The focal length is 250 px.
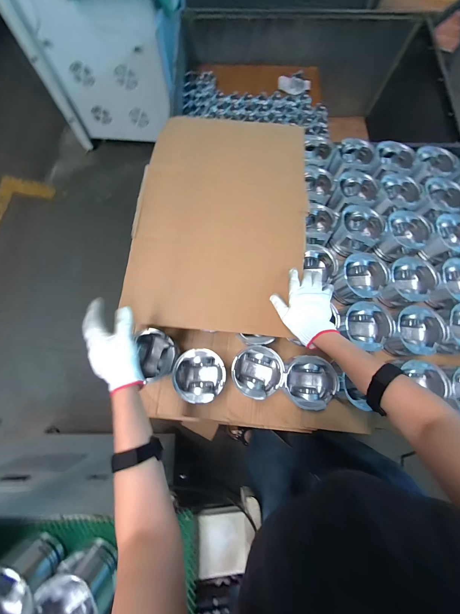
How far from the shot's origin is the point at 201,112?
114.0cm

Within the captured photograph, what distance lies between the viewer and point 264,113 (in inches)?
44.80

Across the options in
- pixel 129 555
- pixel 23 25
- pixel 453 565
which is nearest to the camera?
pixel 453 565

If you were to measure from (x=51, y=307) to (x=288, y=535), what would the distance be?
173.7 centimetres

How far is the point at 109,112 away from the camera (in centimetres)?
149.9

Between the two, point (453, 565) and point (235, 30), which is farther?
point (235, 30)

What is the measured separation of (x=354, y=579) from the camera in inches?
8.06

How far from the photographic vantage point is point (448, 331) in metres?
0.554

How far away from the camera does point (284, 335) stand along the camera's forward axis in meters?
0.563

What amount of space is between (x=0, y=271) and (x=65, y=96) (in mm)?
1078

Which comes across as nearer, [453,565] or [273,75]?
[453,565]

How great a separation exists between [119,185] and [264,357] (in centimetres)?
166.5

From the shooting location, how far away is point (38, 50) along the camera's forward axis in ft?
3.900

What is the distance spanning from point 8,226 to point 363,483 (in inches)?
81.55

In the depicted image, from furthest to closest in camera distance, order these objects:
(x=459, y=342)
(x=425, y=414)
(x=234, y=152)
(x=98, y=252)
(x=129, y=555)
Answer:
(x=98, y=252), (x=234, y=152), (x=459, y=342), (x=425, y=414), (x=129, y=555)

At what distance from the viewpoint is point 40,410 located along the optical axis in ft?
4.307

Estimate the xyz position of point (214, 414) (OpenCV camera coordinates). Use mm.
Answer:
(-39, 258, 593)

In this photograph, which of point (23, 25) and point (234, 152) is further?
point (23, 25)

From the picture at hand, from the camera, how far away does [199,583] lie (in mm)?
532

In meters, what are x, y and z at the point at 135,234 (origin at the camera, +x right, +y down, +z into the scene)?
(-0.218, -0.166, 0.567)

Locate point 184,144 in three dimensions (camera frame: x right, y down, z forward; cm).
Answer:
(-11.8, -41.8, 63.4)

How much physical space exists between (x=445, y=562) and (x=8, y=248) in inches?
81.02

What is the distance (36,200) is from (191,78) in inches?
46.15
